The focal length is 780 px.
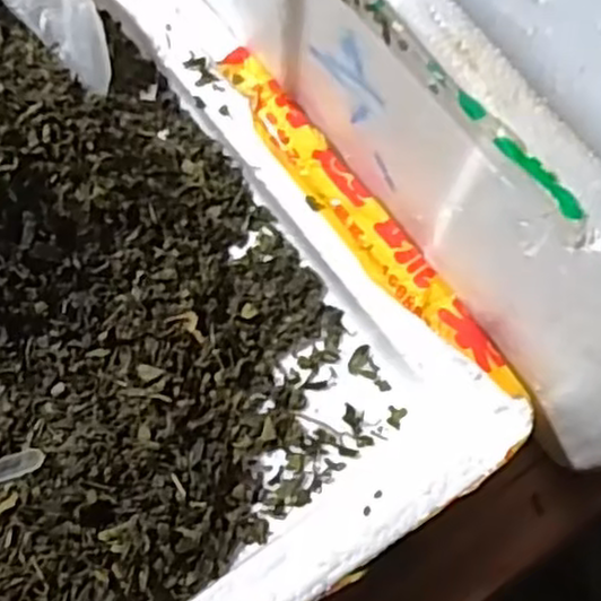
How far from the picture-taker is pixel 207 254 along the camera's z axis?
0.397 m

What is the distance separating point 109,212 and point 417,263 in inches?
5.80

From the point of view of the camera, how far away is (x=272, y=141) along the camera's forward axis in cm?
40.3

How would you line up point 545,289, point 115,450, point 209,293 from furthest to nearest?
1. point 209,293
2. point 115,450
3. point 545,289

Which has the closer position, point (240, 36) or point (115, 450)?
point (115, 450)

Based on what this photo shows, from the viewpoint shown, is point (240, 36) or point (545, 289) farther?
point (240, 36)

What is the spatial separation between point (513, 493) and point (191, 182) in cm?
23.0

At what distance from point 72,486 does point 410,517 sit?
15.7cm

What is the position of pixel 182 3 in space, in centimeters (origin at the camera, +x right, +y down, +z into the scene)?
(-6.3, -14.9, 42.6)

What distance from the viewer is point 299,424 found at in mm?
386

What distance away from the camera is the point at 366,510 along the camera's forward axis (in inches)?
13.97

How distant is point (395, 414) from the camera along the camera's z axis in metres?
0.390

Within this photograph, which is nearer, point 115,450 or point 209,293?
point 115,450

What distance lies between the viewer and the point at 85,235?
1.208 ft

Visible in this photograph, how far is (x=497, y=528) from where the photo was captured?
401mm

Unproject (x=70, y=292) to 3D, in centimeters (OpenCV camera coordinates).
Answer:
(-11.3, -0.4, 37.5)

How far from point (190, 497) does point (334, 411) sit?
8.5 cm

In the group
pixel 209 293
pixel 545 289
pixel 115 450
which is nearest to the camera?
pixel 545 289

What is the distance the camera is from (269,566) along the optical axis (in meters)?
0.347

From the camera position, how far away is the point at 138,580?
339 mm

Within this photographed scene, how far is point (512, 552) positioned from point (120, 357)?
22.4 centimetres

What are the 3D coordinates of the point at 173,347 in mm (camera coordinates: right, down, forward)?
(-63, 24, 377)

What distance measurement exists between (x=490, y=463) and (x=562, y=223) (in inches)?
4.83
